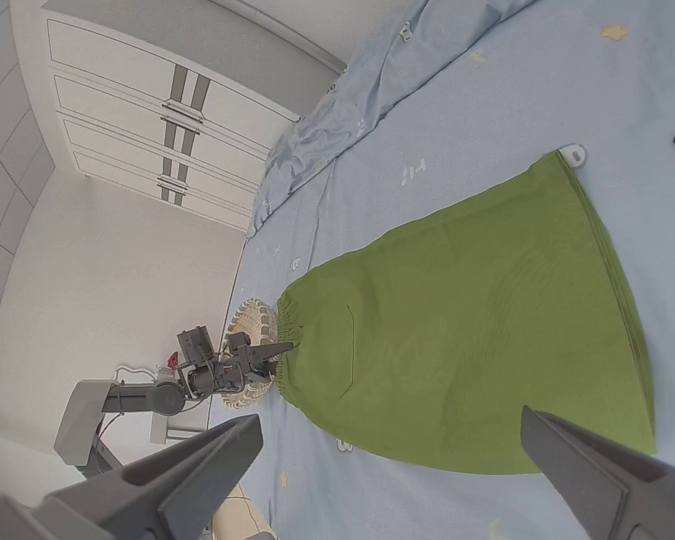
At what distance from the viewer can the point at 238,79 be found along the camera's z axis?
1154mm

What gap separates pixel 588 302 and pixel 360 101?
0.622 metres

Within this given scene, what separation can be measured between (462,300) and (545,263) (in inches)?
3.43

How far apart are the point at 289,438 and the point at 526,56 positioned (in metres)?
0.734

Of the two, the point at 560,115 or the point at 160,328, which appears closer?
the point at 560,115

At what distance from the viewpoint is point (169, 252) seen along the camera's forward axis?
3149mm

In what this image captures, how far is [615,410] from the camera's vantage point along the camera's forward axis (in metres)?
0.113

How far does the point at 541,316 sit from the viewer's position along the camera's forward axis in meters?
0.184

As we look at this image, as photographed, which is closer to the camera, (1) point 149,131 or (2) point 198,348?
(2) point 198,348

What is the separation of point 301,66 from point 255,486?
181.3cm

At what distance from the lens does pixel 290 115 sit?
1306mm

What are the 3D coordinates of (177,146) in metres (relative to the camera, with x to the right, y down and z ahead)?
(-1.035, -0.776, 1.624)

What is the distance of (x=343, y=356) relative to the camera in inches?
14.49

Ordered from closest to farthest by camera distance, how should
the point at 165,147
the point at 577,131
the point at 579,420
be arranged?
the point at 579,420, the point at 577,131, the point at 165,147

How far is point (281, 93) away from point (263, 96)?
4.01 inches

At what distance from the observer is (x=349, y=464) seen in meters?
0.330

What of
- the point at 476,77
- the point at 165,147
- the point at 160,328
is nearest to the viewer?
the point at 476,77

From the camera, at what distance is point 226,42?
1.147 metres

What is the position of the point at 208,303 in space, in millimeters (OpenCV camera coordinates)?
(-1580, 390, 3310)

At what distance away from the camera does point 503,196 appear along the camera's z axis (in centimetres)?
25.3

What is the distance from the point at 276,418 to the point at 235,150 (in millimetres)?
1551

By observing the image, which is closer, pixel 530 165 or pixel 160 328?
pixel 530 165

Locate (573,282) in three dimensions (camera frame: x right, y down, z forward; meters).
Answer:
(0.182, 0.009, 0.171)
